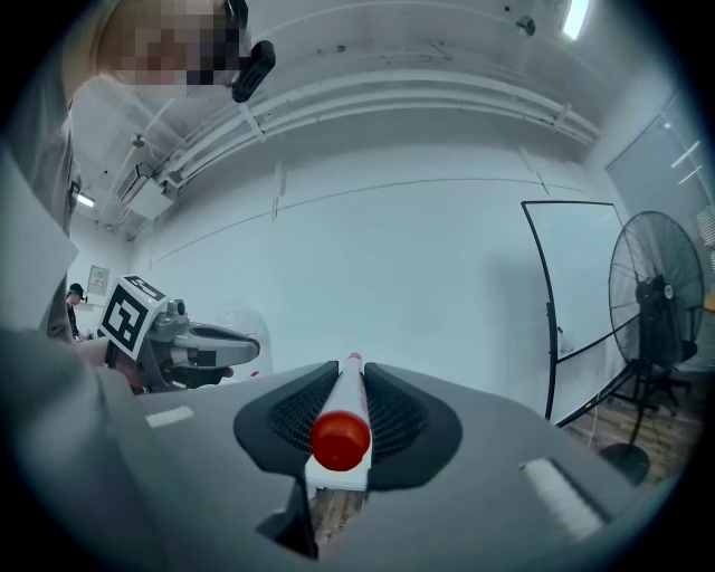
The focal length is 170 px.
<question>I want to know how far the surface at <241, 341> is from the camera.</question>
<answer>It's 0.18 metres away.</answer>
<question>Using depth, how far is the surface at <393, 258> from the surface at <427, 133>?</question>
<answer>That's roughly 1.36 metres.</answer>
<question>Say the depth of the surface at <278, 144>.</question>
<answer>About 1.49 metres.</answer>
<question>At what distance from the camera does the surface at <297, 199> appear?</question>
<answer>1.25 metres.</answer>
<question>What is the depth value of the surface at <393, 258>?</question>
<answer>I'd say 1.03 metres.</answer>
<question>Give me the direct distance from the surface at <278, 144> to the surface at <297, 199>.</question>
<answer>roughly 1.01 metres</answer>
